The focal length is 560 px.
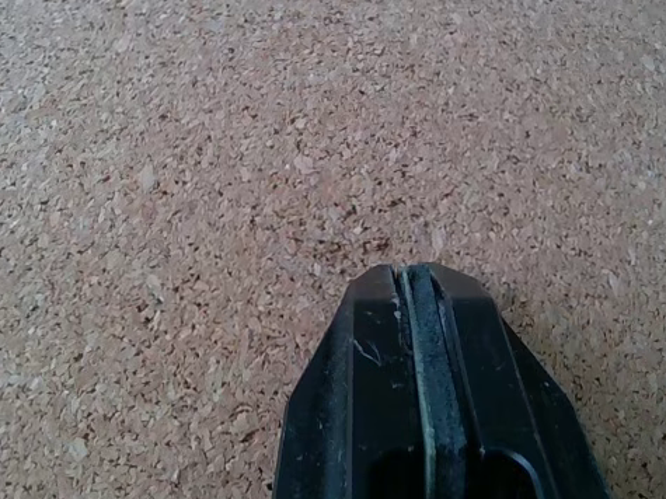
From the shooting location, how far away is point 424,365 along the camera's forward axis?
7.0cm

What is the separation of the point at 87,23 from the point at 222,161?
54 millimetres

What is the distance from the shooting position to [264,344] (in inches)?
4.06

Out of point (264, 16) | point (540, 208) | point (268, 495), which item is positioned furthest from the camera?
point (264, 16)

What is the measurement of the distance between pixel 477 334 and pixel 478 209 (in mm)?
49

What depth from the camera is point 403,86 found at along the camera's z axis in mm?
127

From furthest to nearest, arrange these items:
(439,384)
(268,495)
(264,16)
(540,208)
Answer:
(264,16)
(540,208)
(268,495)
(439,384)

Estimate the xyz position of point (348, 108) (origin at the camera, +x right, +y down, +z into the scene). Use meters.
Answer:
(0.004, -0.032, 0.125)

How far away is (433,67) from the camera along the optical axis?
129 millimetres

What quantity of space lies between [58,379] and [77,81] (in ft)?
0.225

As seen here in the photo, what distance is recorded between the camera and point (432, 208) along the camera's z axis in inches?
4.50

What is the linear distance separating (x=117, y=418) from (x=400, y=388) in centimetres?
5.8

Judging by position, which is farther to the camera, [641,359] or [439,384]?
[641,359]

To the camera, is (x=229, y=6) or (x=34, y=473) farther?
(x=229, y=6)

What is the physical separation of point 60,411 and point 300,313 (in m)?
0.045

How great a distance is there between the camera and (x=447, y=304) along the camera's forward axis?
0.259ft

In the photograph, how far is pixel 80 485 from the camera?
0.094m

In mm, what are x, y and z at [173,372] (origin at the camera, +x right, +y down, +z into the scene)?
(-29, 22, 101)

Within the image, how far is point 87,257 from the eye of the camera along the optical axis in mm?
111

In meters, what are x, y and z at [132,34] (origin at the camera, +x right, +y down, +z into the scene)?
(-0.048, -0.052, 0.134)

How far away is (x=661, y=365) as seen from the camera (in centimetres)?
10.1
